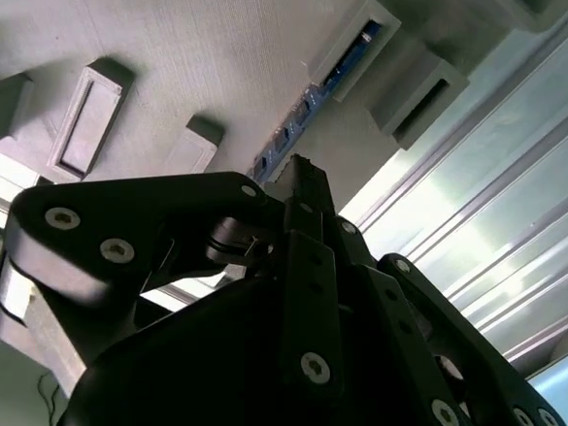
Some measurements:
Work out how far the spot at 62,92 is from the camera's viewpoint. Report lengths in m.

about 0.174 m

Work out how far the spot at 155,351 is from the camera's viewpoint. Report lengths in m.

about 0.064 m

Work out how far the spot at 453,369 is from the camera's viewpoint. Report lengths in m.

about 0.103 m

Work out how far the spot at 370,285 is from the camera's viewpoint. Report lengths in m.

about 0.099 m

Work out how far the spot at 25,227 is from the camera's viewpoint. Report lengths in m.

about 0.069 m

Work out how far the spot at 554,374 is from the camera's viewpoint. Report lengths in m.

about 0.243 m

